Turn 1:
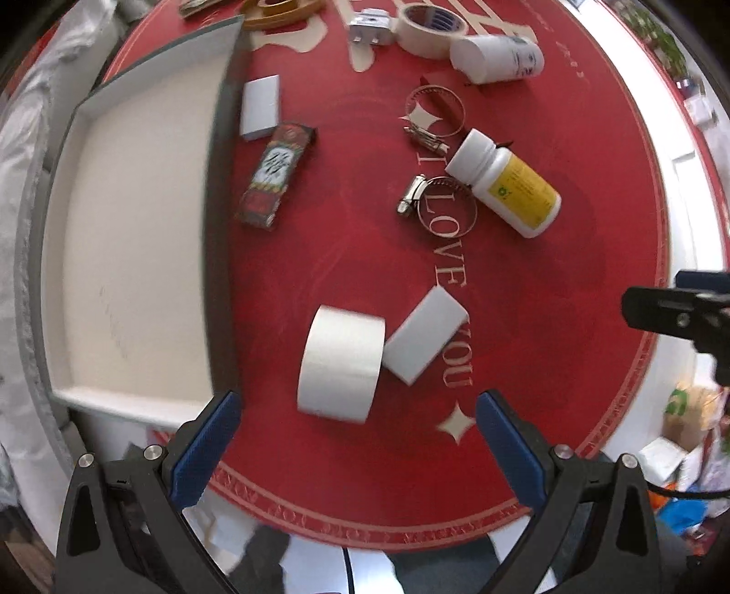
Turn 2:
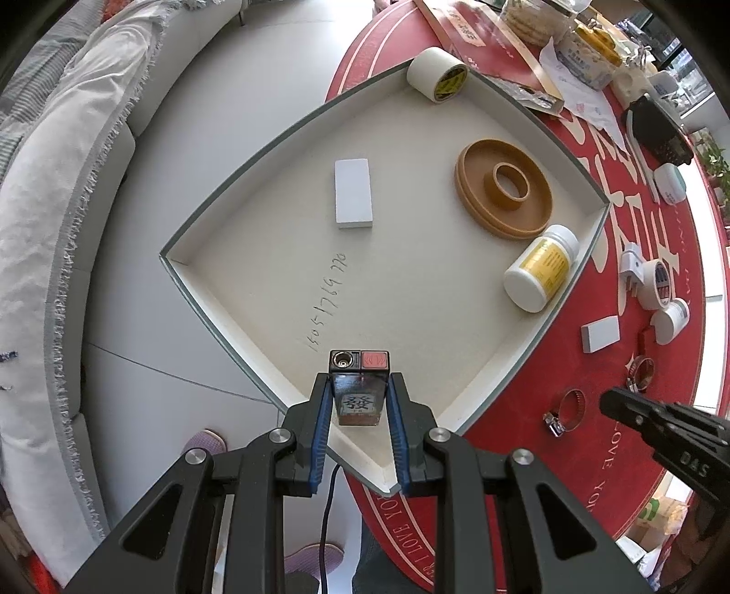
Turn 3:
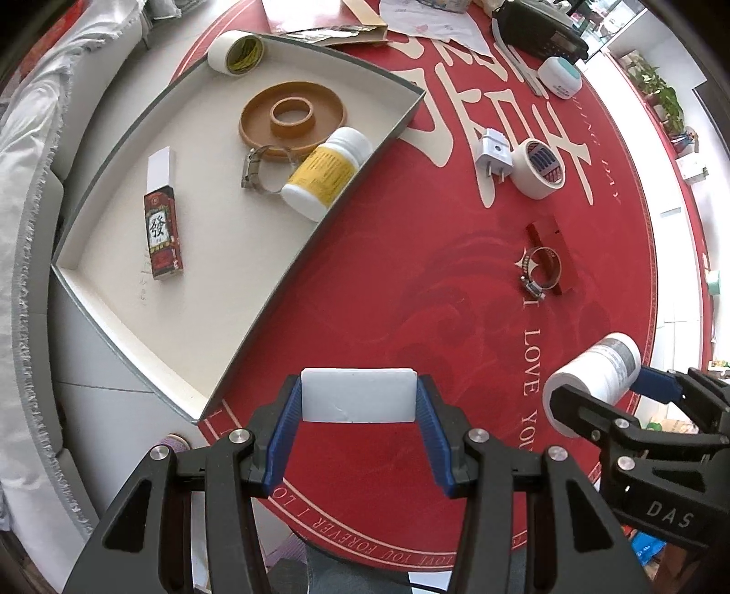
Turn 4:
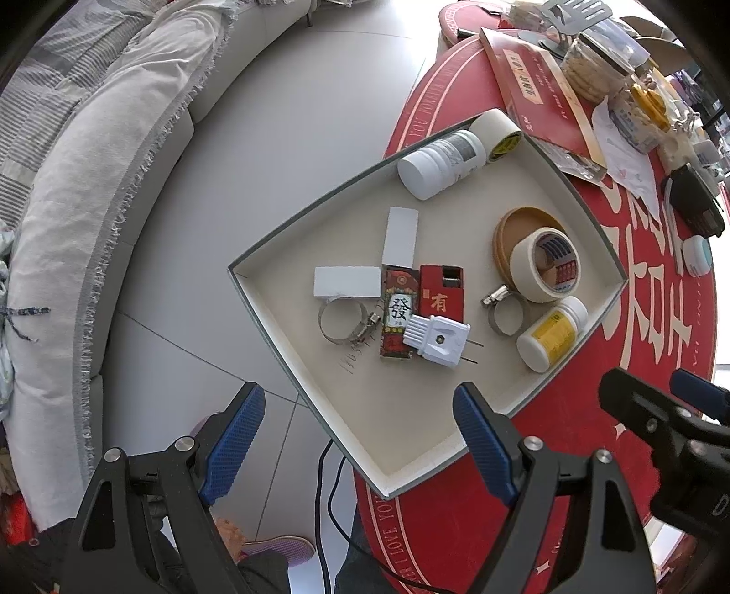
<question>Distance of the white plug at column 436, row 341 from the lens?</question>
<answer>~0.181 meters</answer>
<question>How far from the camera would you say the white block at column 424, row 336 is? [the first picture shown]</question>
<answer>~0.150 meters</answer>
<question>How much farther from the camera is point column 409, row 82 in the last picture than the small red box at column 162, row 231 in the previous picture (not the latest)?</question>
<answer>0.571 meters</answer>
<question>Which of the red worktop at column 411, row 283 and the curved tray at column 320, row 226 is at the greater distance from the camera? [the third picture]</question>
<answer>The red worktop</answer>
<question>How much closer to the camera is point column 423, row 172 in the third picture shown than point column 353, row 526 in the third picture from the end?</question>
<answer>0.399 meters</answer>
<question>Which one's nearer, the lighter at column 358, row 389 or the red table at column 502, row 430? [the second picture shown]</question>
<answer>The lighter</answer>
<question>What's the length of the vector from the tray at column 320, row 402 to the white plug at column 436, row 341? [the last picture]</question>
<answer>~0.092 meters</answer>
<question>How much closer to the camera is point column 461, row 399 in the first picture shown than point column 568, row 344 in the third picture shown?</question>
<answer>0.047 meters</answer>
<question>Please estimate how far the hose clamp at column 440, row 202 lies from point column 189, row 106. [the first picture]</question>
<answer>~0.208 meters</answer>
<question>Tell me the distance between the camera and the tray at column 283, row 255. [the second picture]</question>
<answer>~0.179 meters</answer>
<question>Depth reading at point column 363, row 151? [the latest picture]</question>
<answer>~0.703 meters</answer>
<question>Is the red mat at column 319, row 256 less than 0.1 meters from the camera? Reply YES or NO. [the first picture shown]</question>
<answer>NO</answer>
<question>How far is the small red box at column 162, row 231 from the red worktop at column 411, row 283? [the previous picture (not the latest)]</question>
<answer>~0.183 meters</answer>
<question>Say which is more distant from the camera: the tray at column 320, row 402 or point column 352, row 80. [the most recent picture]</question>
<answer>Point column 352, row 80</answer>
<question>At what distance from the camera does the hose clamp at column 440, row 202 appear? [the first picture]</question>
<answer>~0.153 meters</answer>
